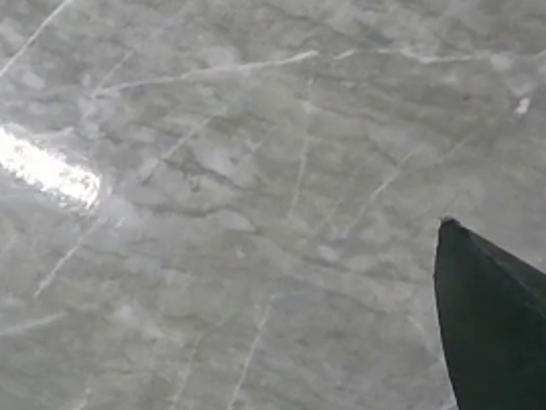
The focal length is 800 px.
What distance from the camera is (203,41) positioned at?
12.62 inches

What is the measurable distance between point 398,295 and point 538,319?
0.233 metres

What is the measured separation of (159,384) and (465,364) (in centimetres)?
23.4

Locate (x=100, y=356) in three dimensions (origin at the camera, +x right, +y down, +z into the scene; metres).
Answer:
(-0.075, 0.065, 0.348)

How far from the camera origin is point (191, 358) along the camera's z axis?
0.345 m

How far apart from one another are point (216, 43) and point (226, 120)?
0.032 meters

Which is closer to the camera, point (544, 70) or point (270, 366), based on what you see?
point (544, 70)

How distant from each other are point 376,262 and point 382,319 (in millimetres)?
24

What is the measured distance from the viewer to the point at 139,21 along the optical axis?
1.053ft

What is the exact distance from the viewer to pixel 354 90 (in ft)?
1.048

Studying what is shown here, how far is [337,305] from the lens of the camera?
13.21 inches

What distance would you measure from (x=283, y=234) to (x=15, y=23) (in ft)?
0.468

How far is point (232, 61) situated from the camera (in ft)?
1.053

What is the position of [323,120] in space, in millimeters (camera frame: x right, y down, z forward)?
(20, -34, 322)

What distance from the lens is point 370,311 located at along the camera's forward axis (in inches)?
13.19

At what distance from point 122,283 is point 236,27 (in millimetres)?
118

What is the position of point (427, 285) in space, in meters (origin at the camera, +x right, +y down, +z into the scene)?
(0.062, 0.032, 0.331)

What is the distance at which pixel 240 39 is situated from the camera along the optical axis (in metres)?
0.319

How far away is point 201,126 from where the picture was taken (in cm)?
32.7

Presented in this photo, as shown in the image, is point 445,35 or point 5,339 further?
point 5,339
